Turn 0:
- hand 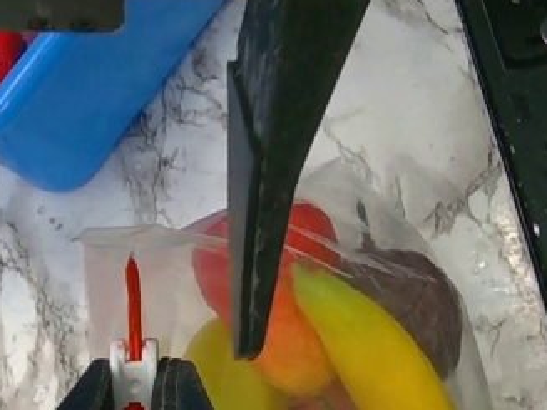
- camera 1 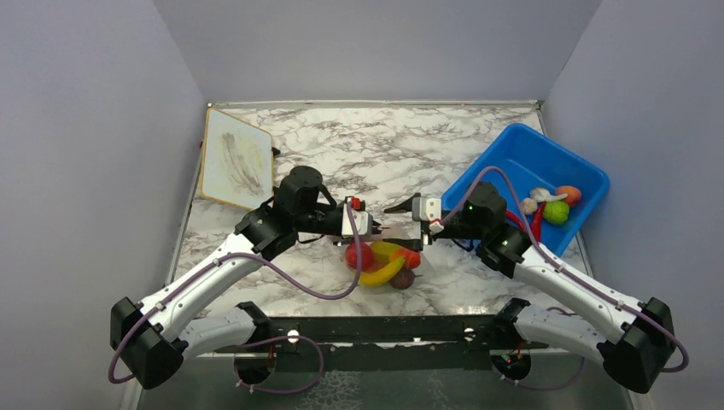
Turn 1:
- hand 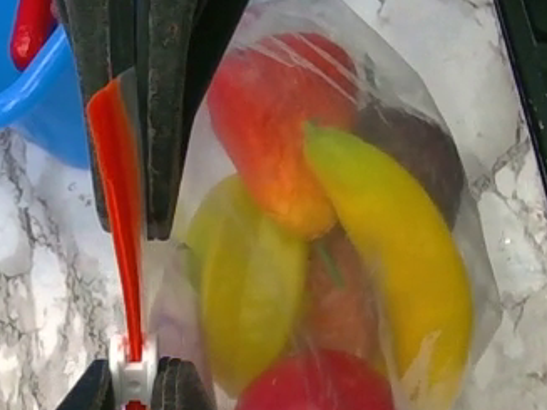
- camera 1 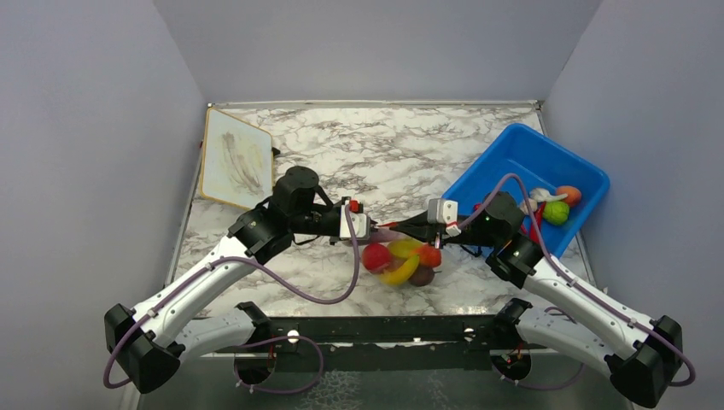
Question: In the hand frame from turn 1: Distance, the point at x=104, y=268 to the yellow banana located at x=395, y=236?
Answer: The distance is about 24.5 centimetres.

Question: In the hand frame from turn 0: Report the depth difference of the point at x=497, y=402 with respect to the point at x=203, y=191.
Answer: Depth difference is -8.2 centimetres.

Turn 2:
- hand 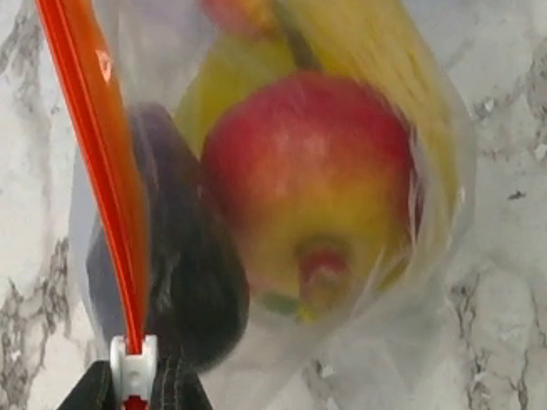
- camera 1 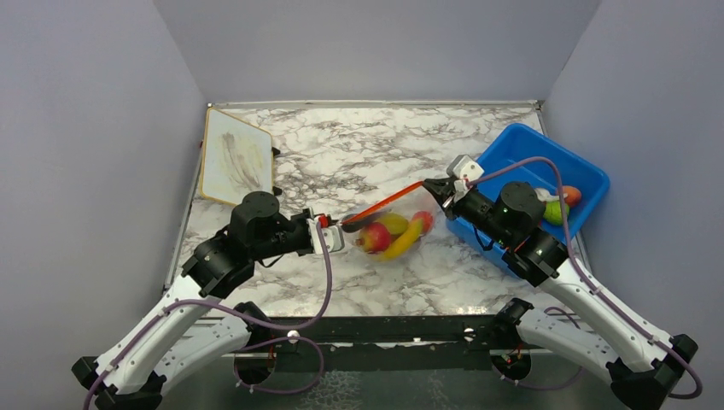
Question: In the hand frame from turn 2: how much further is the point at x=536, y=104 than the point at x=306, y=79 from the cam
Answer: Estimated 17.9 centimetres.

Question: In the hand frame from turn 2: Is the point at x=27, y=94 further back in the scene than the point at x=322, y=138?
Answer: Yep.

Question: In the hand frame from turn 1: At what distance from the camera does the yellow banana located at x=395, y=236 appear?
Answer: Close to 23.9 centimetres.

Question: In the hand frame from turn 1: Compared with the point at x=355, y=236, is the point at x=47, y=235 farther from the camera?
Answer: Yep.

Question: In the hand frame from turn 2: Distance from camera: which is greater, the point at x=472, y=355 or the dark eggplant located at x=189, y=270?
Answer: Farther: the point at x=472, y=355

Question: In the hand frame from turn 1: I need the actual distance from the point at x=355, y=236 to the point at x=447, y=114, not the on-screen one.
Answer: Straight line: 21.2 centimetres.

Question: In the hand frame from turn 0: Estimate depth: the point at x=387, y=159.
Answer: That's 42.3 centimetres.

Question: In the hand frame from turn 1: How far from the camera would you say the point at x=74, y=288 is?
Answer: I'd estimate 43.7 centimetres.

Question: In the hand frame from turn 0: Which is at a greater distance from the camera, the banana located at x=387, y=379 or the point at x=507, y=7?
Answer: The point at x=507, y=7 is the farther one.

